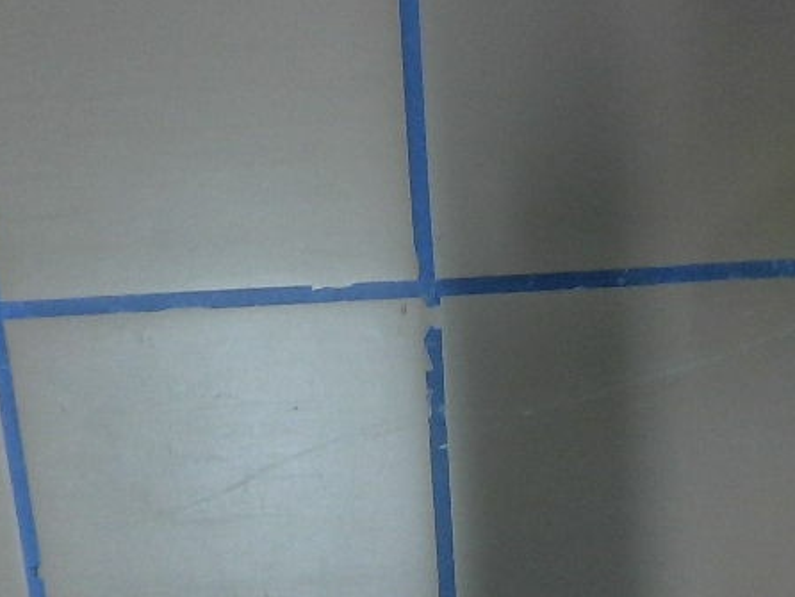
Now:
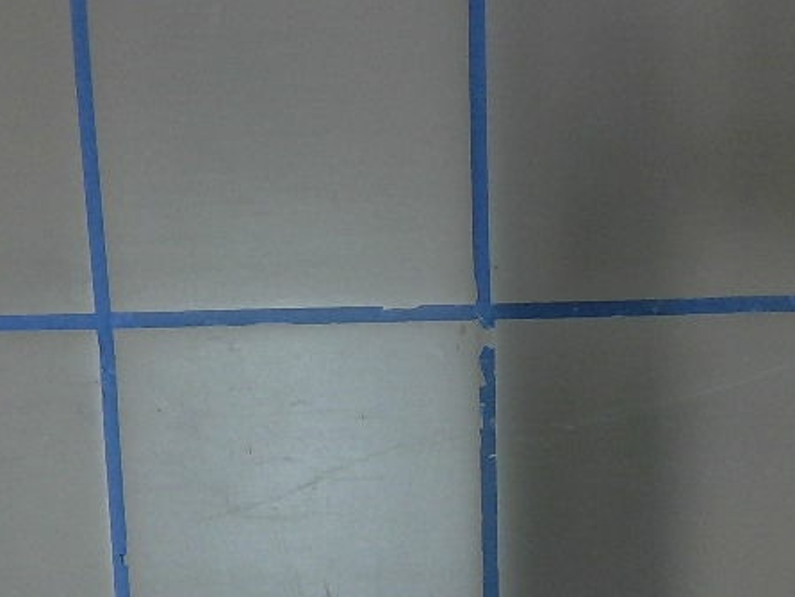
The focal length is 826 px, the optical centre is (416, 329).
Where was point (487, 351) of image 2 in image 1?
[433, 332]
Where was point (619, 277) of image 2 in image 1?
[580, 243]
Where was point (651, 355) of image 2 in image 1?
[617, 330]
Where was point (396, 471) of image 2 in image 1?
[336, 467]
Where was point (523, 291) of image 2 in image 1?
[470, 264]
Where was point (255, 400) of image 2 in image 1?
[173, 394]
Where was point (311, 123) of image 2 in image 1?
[217, 74]
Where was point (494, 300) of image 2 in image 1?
[439, 275]
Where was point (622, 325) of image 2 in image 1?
[585, 297]
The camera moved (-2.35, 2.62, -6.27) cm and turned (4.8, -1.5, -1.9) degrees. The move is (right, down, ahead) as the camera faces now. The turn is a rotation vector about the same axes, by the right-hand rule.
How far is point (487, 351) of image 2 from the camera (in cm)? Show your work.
In image 1: (433, 332)
Lens distortion: small
With the camera's turn undone = (433, 332) rotated by (-4.8, 1.5, 1.9) degrees = (454, 402)
Parallax in y = 402 − 351 = 51 px
Pixels from centre = 402 − 329 = 73 px
Depth = (focal length × move down − pixels from centre × move ahead) / parallax = (826 × 2.62 − 73 × (-6.27)) / 51 = (2164.12 − (-457.71)) / 51 = 2621.83 / 51 = 51.4 cm
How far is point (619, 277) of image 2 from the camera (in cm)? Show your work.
In image 1: (580, 243)
Lens distortion: small
With the camera's turn undone = (580, 243) rotated by (-4.8, 1.5, 1.9) degrees = (603, 318)
Parallax in y = 318 − 277 = 41 px
Pixels from centre = 318 − 329 = -11 px
Depth = (focal length × move down − pixels from centre × move ahead) / parallax = (826 × 2.62 − (-11) × (-6.27)) / 41 = (2164.12 − 68.97) / 41 = 2095.15 / 41 = 51.1 cm
